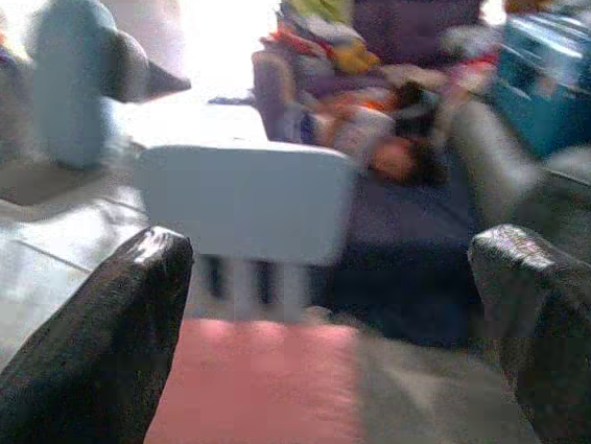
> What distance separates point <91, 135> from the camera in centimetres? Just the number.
102.7
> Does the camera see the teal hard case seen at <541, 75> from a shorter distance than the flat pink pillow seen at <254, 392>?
No
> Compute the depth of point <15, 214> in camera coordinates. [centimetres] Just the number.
91.3
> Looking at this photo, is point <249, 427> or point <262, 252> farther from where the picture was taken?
point <262, 252>
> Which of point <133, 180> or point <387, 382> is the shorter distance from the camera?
point <133, 180>
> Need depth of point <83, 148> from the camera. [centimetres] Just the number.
103.8
